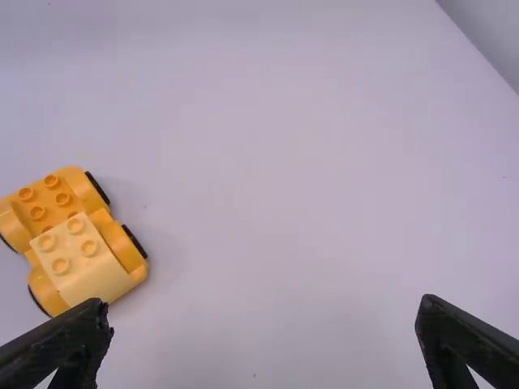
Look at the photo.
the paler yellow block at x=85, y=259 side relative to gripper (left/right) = left
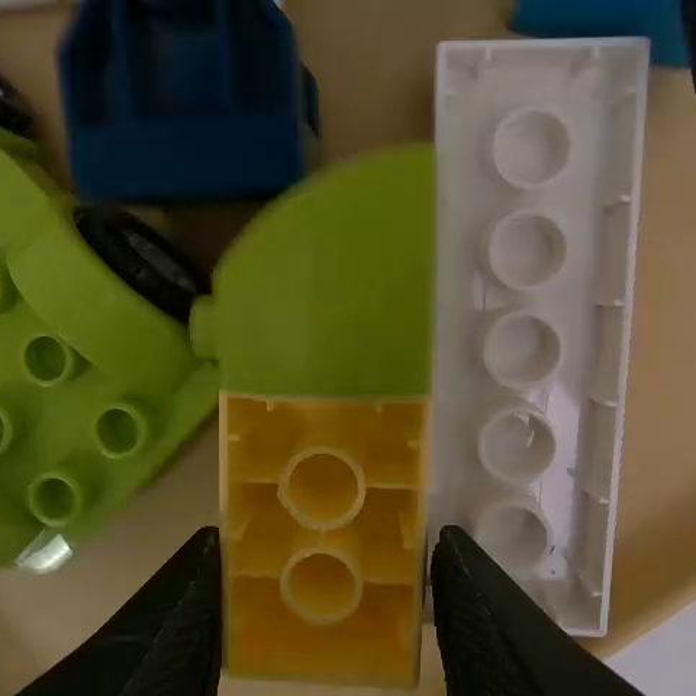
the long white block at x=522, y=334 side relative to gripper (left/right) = right
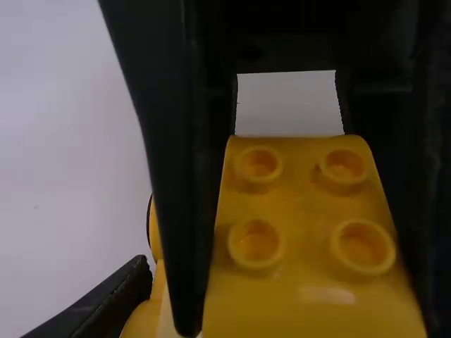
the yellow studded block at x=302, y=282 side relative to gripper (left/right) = right
